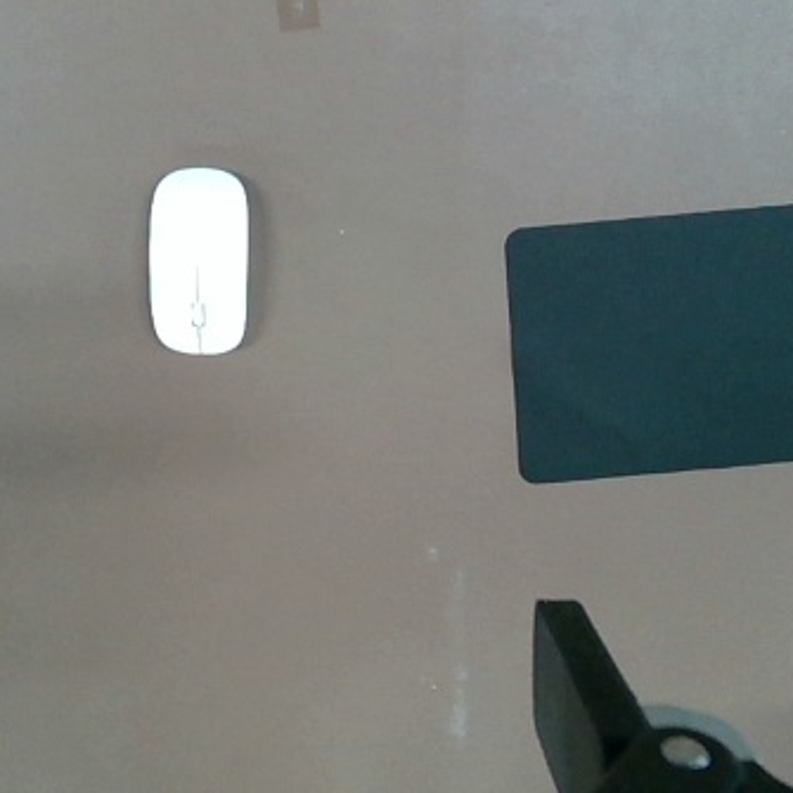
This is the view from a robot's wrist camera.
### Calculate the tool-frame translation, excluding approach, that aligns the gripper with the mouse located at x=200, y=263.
2.5in to the left, 1.3in up

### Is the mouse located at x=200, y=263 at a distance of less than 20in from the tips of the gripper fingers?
yes

